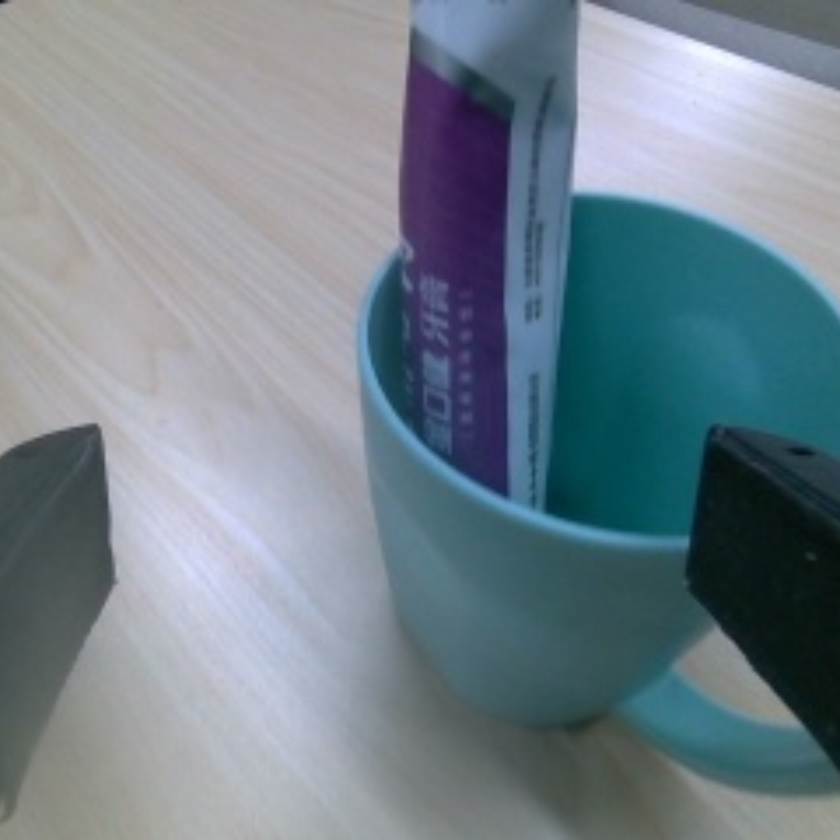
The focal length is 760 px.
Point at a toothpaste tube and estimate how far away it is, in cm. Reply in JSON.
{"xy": [488, 82], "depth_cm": 12.0}
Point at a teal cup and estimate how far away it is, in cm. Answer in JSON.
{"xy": [551, 614], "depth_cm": 13.5}
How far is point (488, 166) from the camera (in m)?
0.127
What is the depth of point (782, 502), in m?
0.078
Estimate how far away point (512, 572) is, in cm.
12.9
